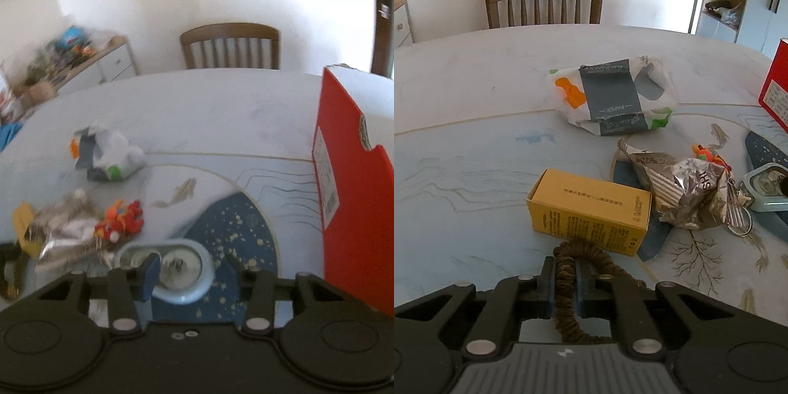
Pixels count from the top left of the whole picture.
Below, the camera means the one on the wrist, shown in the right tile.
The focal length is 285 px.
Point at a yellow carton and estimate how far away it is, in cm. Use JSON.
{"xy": [589, 208], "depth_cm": 16.2}
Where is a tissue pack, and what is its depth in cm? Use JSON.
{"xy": [613, 94], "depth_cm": 23.3}
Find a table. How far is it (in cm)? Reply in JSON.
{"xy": [415, 170], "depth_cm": 22.2}
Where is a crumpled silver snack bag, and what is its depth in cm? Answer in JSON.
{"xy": [685, 190], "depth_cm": 16.0}
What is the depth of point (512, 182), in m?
0.22
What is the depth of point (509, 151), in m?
0.24
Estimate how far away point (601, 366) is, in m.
0.05
